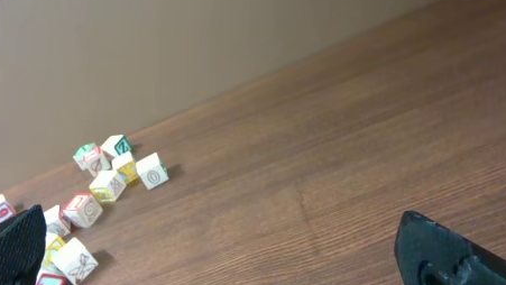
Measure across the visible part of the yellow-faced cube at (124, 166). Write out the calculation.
True span ≈ 4.0 cm
Edge pixels: (119, 155), (132, 180)
Span in the image = sqrt((132 - 119)^2 + (180 - 155)^2) = 28 px
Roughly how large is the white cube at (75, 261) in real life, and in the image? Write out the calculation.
True span ≈ 3.7 cm
Edge pixels: (63, 248), (87, 274)
Span in the image = sqrt((87 - 63)^2 + (274 - 248)^2) = 35 px
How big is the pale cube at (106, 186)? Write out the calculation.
True span ≈ 4.4 cm
Edge pixels: (97, 199), (118, 173)
Span in the image = sqrt((118 - 97)^2 + (199 - 173)^2) = 33 px
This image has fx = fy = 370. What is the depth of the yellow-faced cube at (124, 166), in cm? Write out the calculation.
Distance from the camera = focal length * true span / span in the image = 370 * 4.0 / 28 = 52.9 cm
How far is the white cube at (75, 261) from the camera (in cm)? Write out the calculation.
Distance from the camera = focal length * true span / span in the image = 370 * 3.7 / 35 = 39.1 cm
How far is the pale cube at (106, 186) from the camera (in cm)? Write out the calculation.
Distance from the camera = focal length * true span / span in the image = 370 * 4.4 / 33 = 49.3 cm
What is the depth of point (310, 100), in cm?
49.8
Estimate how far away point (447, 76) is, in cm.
41.9
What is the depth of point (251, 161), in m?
0.432
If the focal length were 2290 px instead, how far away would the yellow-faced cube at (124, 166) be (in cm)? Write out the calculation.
Distance from the camera = focal length * true span / span in the image = 2290 * 4.0 / 28 = 327.1 cm
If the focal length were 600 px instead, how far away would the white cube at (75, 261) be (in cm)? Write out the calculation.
Distance from the camera = focal length * true span / span in the image = 600 * 3.7 / 35 = 63.4 cm
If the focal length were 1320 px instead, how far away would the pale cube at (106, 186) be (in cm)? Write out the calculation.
Distance from the camera = focal length * true span / span in the image = 1320 * 4.4 / 33 = 176.0 cm
